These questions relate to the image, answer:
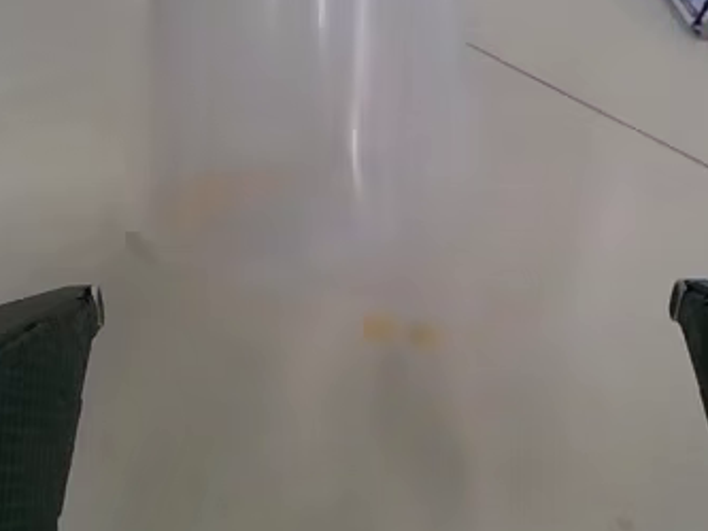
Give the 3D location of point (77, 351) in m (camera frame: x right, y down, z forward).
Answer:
(-0.031, 0.010, 0.094)

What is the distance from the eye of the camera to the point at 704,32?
0.460 metres

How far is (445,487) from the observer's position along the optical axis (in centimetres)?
20.9

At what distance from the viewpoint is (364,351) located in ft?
0.804

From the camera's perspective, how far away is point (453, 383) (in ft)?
0.779

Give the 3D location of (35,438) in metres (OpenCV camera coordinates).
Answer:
(-0.031, 0.017, 0.080)

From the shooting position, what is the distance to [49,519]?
83mm

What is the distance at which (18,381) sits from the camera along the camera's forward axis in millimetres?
77

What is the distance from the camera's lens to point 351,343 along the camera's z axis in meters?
0.247

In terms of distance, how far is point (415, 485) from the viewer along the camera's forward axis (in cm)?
20.9

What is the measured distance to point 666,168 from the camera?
13.66 inches
